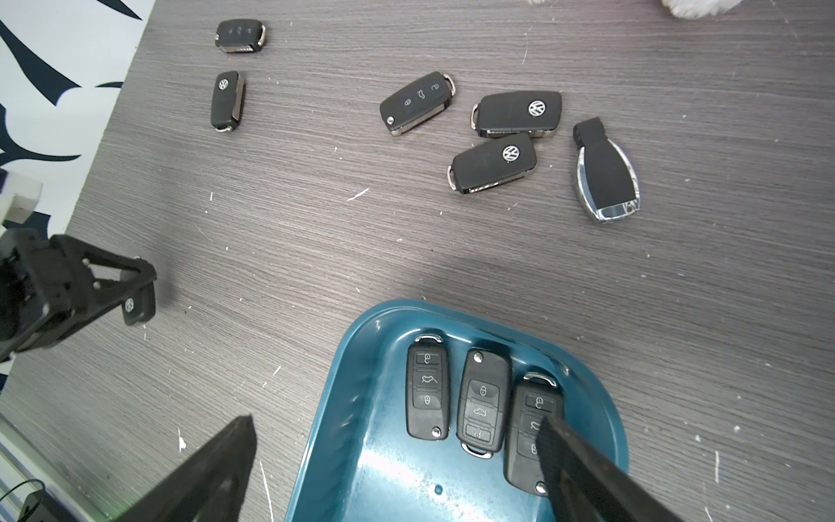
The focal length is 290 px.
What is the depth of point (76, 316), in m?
0.222
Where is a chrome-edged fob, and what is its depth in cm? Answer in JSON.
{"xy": [605, 172], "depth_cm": 21.1}
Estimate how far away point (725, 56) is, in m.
0.213
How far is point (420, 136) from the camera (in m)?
0.276
